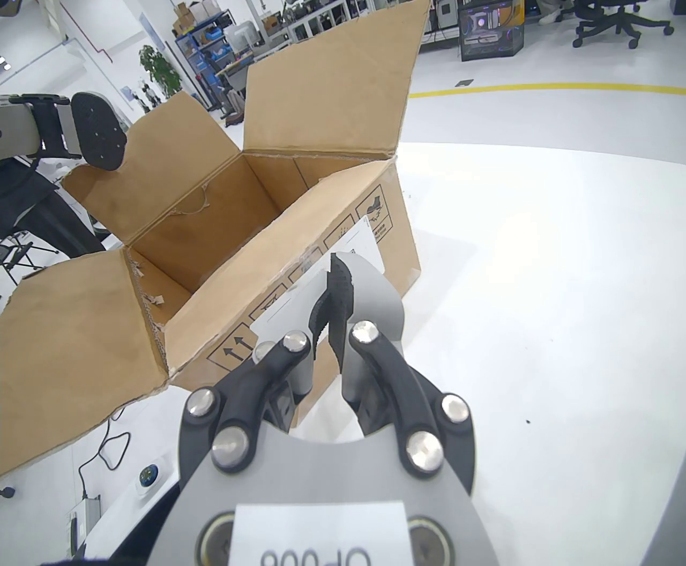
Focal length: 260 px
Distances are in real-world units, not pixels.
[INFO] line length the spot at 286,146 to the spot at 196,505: 13.8 inches.
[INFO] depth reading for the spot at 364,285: 4.0 inches.
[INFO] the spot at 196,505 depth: 1.8 inches.
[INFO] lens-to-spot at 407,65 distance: 7.9 inches.
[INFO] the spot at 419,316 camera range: 11.3 inches.
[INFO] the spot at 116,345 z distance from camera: 7.3 inches.
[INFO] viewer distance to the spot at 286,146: 12.9 inches.
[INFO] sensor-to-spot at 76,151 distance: 7.6 inches.
